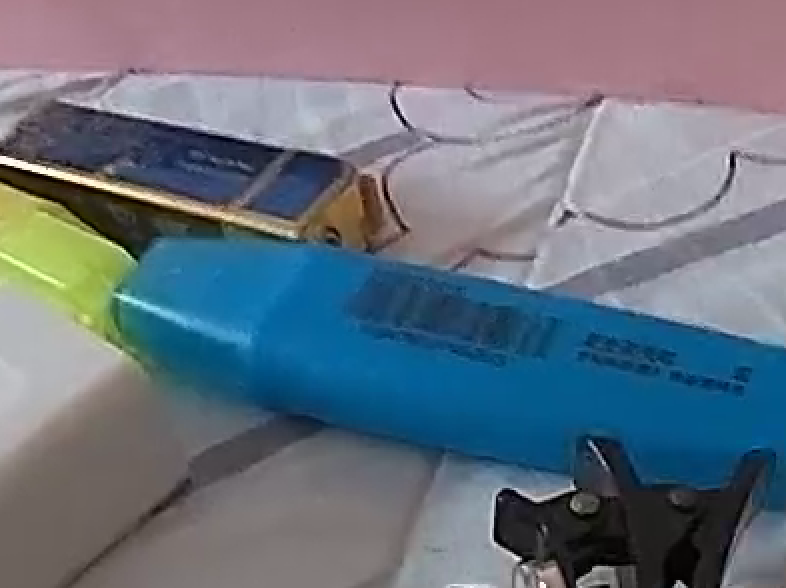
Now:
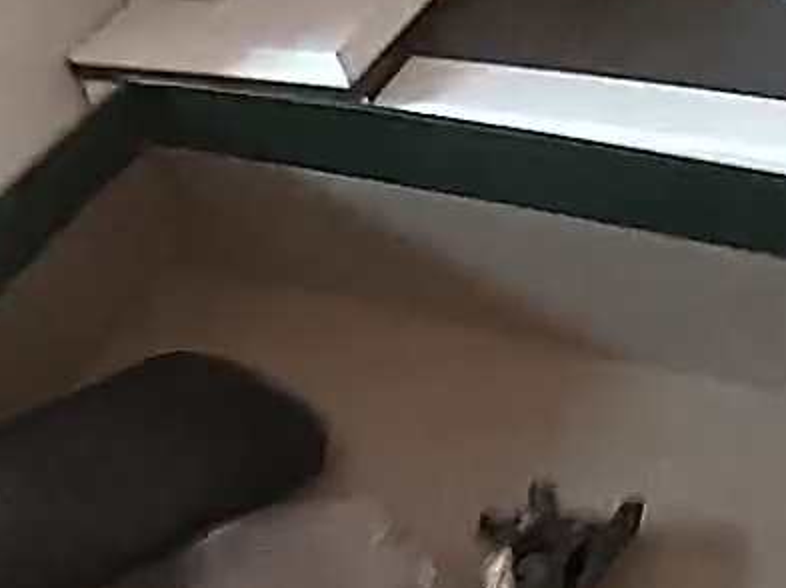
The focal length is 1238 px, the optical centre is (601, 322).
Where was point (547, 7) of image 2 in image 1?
out of view
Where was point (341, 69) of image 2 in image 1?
out of view
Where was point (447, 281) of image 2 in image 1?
out of view
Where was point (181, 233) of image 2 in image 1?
out of view
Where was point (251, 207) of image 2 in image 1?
out of view
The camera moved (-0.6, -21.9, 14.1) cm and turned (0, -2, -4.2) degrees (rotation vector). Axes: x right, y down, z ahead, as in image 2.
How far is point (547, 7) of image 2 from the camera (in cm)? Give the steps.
Match in image 1: out of view, so can't triangulate
Depth by eye: about 109.2 cm
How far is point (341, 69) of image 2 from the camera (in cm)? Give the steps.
Match in image 1: out of view, so can't triangulate
Depth by eye: about 95.9 cm
